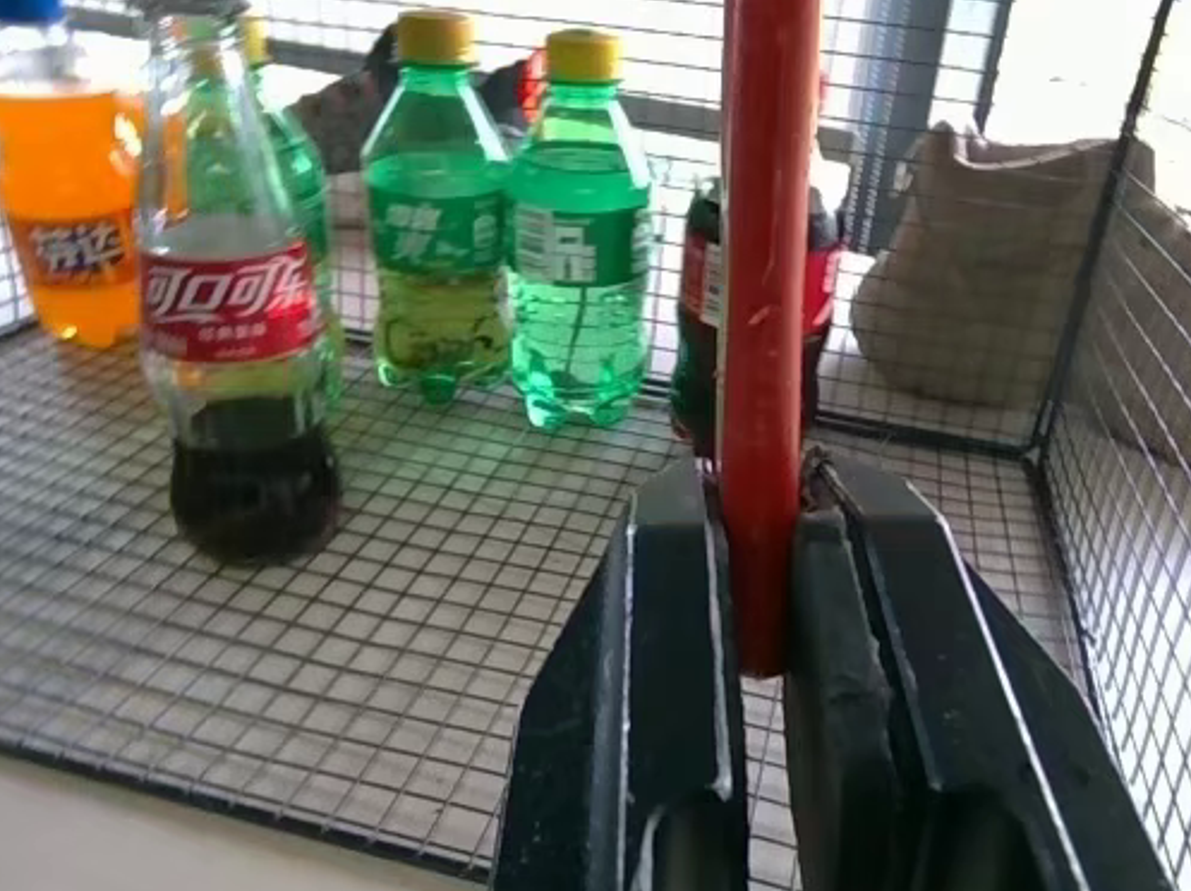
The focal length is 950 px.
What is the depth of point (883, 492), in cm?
8.6
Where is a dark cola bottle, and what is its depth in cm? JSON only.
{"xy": [231, 310], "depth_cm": 27.5}
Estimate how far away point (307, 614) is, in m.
0.298
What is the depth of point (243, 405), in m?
0.285
